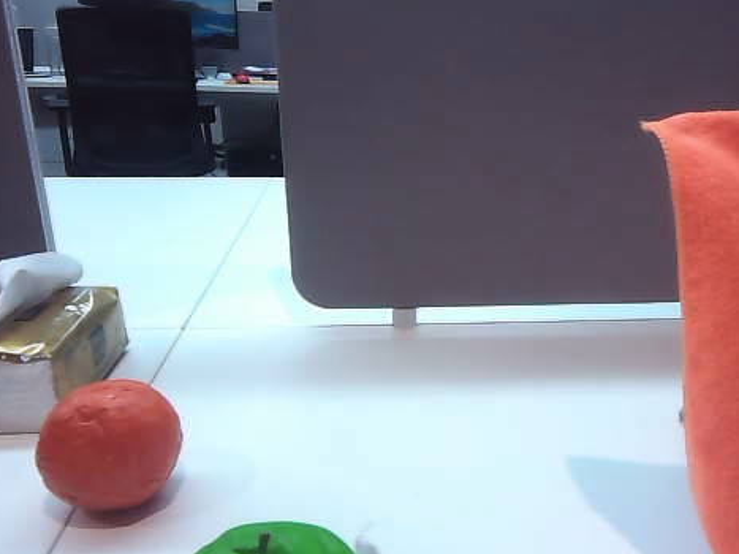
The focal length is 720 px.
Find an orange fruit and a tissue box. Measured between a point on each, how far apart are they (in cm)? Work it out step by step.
Orange fruit: at (108, 445), depth ≈ 37.6 cm
Tissue box: at (3, 382), depth ≈ 46.8 cm
Difference in the image plane ≈ 11.5 cm
Depth difference = 46.8 − 37.6 = 9.2 cm
Distance = √(difference in the image plane² + depth difference²) = √(11.5² + 9.2²) = 14.7 cm
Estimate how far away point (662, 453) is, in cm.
47.9
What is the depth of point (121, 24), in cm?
306.7
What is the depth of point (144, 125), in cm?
322.7
